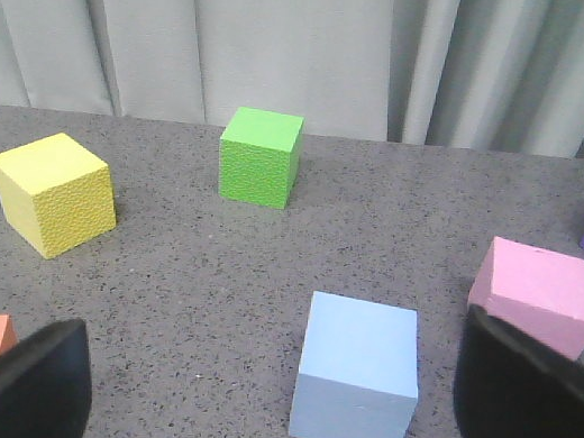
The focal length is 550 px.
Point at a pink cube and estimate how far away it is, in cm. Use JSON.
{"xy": [535, 289], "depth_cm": 34.1}
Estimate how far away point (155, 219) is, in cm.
46.0
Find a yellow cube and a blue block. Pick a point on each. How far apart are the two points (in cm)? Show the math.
Yellow cube: pixel (53, 183), depth ≈ 38.6 cm
Blue block: pixel (355, 391), depth ≈ 28.1 cm
Difference in the image plane ≈ 22.6 cm
Depth difference = 38.6 − 28.1 = 10.5 cm
Distance = √(difference in the image plane² + depth difference²) = √(22.6² + 10.5²) = 24.9 cm
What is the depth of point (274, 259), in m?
0.433
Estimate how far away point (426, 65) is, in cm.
54.8
